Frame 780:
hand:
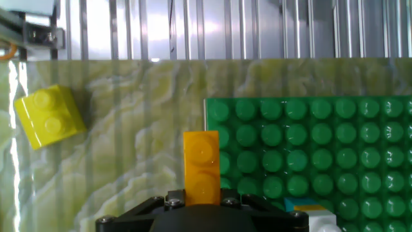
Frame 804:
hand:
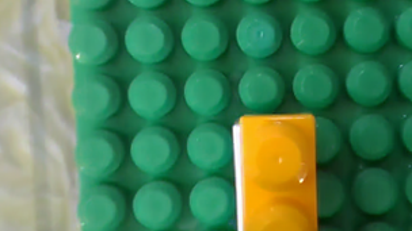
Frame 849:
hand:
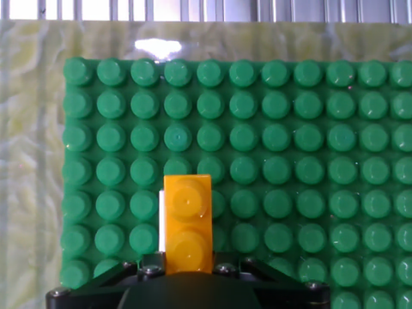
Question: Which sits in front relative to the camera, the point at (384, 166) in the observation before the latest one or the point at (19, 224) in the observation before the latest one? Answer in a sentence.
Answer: That would be the point at (384, 166) in the observation before the latest one.

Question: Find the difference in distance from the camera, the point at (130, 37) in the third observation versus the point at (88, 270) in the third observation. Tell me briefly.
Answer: Roughly 72mm.

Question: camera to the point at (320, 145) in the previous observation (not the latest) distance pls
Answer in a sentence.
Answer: It's roughly 354mm from the lens.

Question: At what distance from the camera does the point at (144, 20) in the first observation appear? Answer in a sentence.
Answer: It's about 407mm away.

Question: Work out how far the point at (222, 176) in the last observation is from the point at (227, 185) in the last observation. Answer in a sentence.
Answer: My estimate is 12mm.

